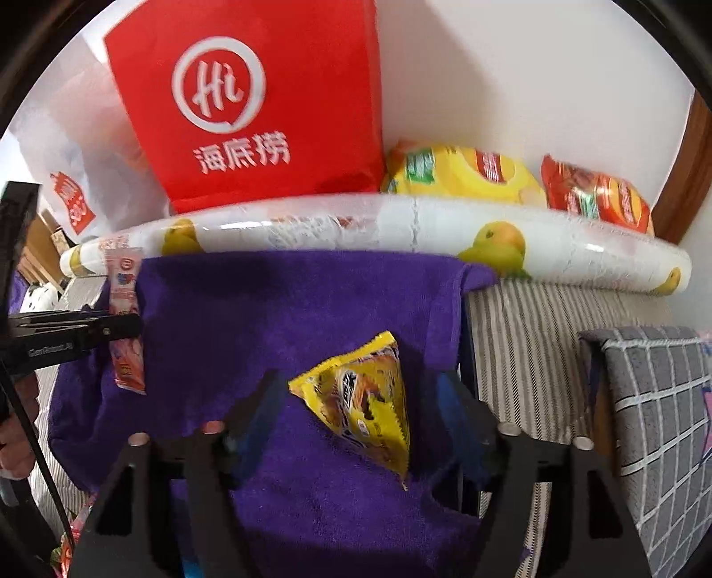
### Who is nearer to the camera, the rolled duck-print mat seen at (401, 231) or the surface at (211, 170)?
The rolled duck-print mat seen at (401, 231)

### Depth reading at the yellow triangular snack packet seen at (365, 400) in millimetres? No need to be exact. Write numbers in words.
One hundred five millimetres

### please estimate depth for the red Haidilao bag seen at (249, 102)
Answer in millimetres. No need to be exact. Write numbers in words.
One hundred forty-six millimetres

### What margin of depth does the surface at (409, 104) have over the towel seen at (289, 302) in millimetres? No need to be exact. Write numbers in words.
Forty millimetres

